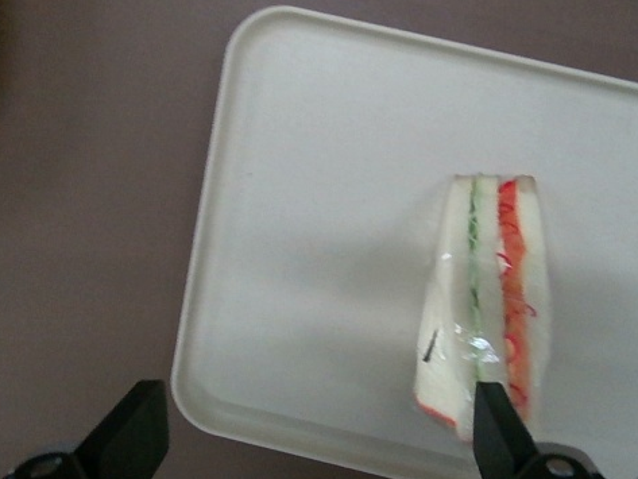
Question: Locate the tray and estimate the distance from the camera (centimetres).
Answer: 320,228, 32 centimeters

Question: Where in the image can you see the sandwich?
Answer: 488,296

